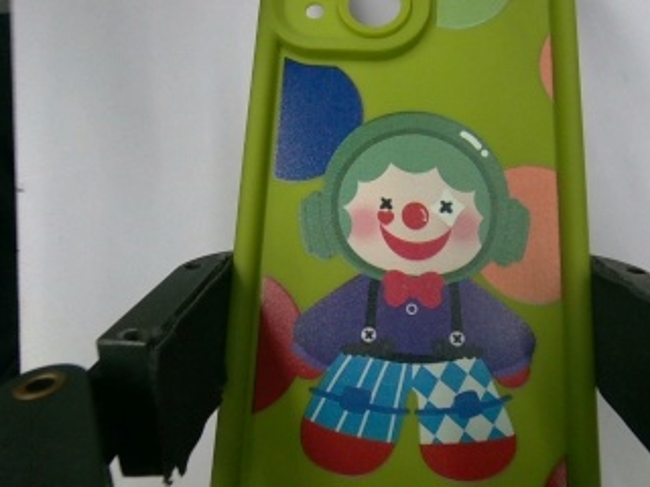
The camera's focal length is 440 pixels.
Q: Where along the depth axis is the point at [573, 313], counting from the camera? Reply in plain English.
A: Looking through the camera, the point at [573, 313] is about 7.7 cm away.
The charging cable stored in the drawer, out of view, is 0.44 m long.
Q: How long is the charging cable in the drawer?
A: 0.44 m
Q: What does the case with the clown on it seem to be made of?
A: It seems to be made of a soft plastic or silicone.
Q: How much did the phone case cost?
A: I can't tell the price of the phone case from the photo.
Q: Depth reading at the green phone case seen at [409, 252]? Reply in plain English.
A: Along the camera's viewing axis, the green phone case seen at [409, 252] is 8.3 cm out.
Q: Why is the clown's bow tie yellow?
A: The clown's bow tie isn't yellow; it is red.
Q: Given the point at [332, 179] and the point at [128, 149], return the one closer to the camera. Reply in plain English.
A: From the camera's viewpoint, the closer of the point at [332, 179] and the point at [128, 149] is the point at [332, 179].
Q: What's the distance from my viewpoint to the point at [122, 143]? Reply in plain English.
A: Seen from the camera, the point at [122, 143] lies at a depth of 18.7 cm.
